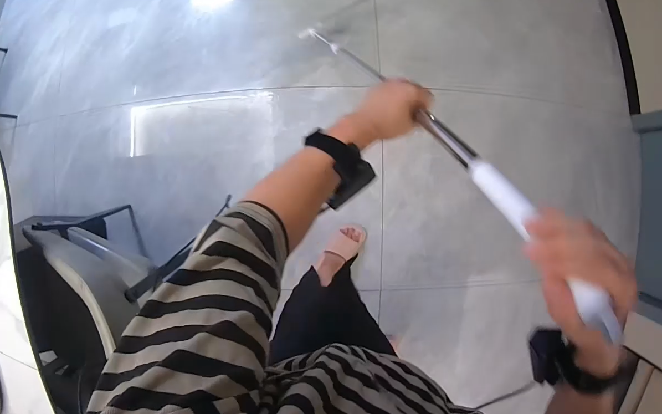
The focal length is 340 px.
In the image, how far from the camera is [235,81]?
116.1cm

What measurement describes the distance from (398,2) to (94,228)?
153.8cm

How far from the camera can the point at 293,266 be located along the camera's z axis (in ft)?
4.080

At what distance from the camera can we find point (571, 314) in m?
0.180

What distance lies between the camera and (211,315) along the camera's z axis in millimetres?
206

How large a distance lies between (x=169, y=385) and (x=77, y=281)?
537mm

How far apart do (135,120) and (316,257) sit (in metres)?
0.908

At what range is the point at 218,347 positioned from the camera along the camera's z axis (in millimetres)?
182

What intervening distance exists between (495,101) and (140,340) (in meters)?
1.361

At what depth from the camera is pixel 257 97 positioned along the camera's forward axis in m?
1.170

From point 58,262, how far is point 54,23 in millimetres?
1475

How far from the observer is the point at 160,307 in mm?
210

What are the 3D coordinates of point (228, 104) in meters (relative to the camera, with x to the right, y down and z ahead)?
(-0.373, -0.379, 1.172)

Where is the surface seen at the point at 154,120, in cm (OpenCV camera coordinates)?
(-69.4, -34.2, 118.7)

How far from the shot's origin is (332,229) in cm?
120.8

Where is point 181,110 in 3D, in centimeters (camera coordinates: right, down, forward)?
(-56.5, -37.1, 117.7)

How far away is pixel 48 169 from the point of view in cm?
119.6
